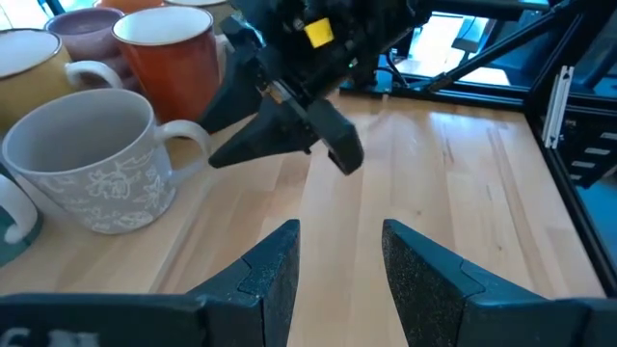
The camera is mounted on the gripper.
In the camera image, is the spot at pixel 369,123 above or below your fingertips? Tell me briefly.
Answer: The spot at pixel 369,123 appears above the fingertips in the camera image.
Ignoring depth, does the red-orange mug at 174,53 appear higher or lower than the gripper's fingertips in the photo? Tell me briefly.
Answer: In the photo, the red-orange mug at 174,53 appears higher than the gripper's fingertips.
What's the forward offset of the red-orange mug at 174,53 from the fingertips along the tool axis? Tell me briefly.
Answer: About 199 millimetres along the axis.
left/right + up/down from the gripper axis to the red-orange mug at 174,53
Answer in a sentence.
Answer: The gripper should go 132 millimetres to the left and 65 millimetres up.
